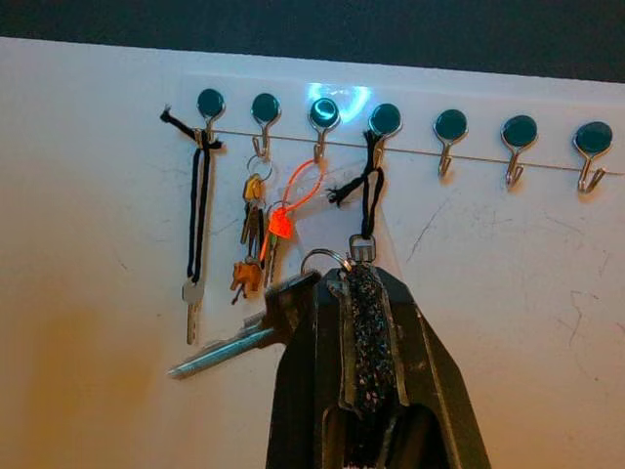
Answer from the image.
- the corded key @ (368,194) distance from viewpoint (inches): 10
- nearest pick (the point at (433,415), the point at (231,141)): point at (433,415)
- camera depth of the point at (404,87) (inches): 10
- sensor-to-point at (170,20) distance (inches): 11
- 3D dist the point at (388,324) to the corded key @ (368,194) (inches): 7
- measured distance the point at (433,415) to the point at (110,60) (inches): 13
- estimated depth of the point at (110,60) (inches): 12
